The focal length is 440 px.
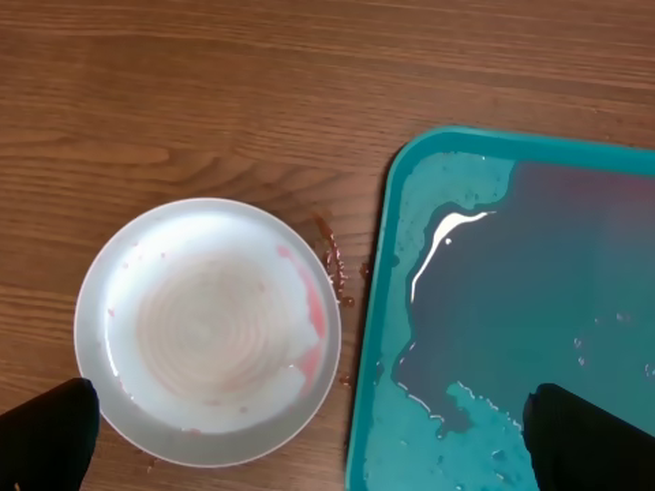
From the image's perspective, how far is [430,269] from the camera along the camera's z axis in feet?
1.08

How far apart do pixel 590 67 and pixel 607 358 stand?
8.55 inches

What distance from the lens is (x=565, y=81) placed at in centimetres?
33.8

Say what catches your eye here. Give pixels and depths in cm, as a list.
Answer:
- top plate (209, 328): 32.2 cm
- tray (530, 205): 33.2 cm

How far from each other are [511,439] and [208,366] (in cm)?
22.8

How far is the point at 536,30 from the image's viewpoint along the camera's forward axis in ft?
1.11

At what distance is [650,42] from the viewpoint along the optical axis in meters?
0.34

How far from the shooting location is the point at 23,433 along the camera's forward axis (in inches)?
2.74

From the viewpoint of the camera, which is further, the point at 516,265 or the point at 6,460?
the point at 516,265

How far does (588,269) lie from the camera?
1.082 ft

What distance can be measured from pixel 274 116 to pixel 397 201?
114 mm

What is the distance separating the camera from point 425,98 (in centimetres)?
33.8

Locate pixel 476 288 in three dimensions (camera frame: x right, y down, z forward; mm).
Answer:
(110, 32, 330)

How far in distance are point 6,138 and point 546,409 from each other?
1.329ft

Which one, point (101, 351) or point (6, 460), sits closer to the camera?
point (6, 460)

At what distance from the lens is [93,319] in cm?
31.2

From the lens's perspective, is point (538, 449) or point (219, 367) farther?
point (219, 367)

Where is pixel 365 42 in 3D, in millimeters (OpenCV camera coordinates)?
(28, -155, 340)
